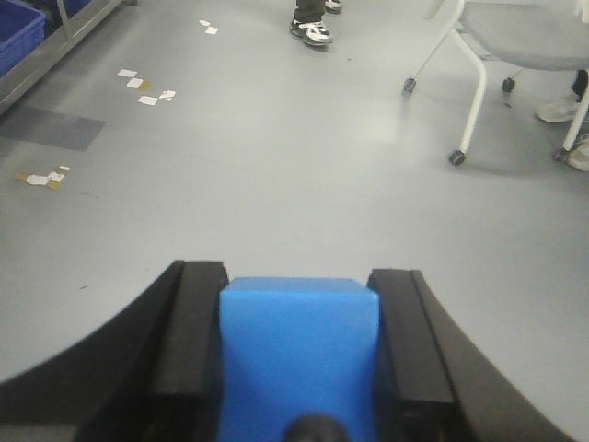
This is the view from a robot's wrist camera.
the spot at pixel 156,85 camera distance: 185 cm
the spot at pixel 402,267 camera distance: 137 cm
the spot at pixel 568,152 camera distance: 172 cm
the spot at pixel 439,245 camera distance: 143 cm
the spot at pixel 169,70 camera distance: 193 cm
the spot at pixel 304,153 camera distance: 166 cm
